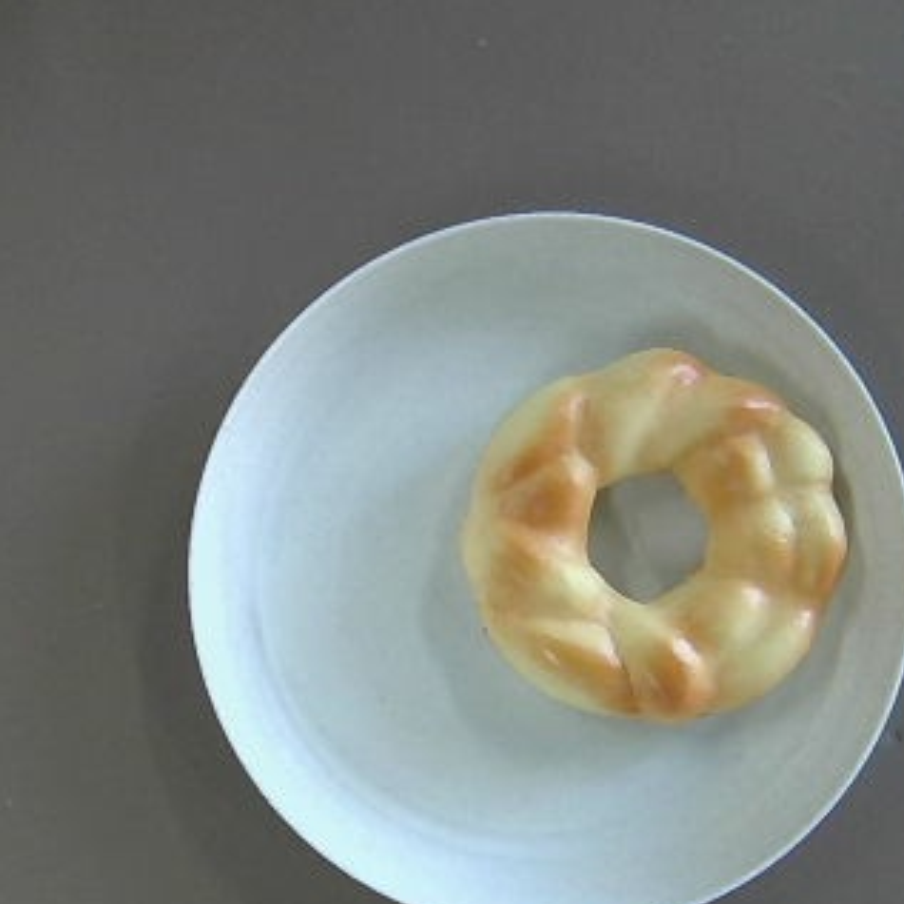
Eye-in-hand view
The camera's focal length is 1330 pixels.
Quick one: is the donut under 200mm wide?
[A] Yes
[B] No
[A] Yes
How far away from the viewer does the donut sit?
[A] 365mm
[B] 256mm
[C] 180mm
[A] 365mm
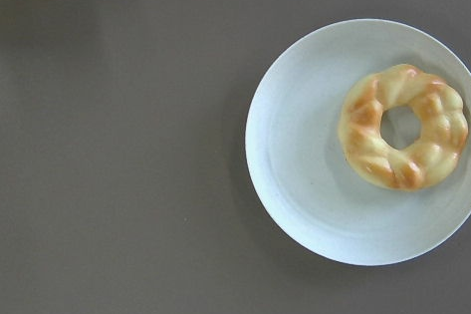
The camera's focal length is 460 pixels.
How far away from the viewer does the donut sit?
[A] 124mm
[B] 655mm
[C] 376mm
[D] 216mm
[C] 376mm
